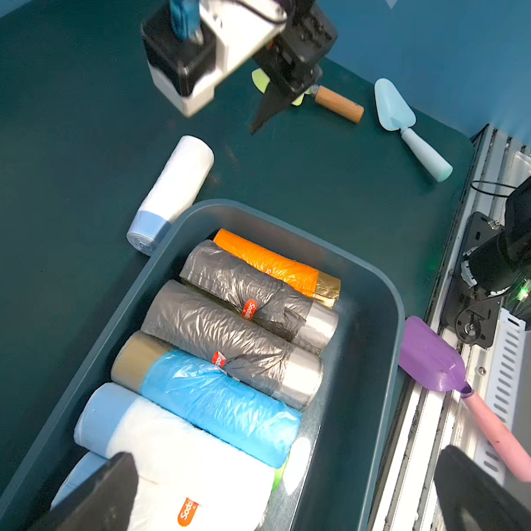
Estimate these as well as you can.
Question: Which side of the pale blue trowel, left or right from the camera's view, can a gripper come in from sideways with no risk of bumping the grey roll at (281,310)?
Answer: Right.

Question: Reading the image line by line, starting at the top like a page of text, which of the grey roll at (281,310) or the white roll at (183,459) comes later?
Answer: The white roll.

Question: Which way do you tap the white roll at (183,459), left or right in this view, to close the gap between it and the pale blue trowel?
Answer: Right.

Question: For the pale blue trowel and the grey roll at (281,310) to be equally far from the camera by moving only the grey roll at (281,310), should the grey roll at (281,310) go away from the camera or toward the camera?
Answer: Away from the camera.

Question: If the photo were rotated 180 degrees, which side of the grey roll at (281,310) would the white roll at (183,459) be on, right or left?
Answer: Right.

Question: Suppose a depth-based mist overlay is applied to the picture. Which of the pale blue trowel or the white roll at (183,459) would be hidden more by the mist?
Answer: The pale blue trowel.

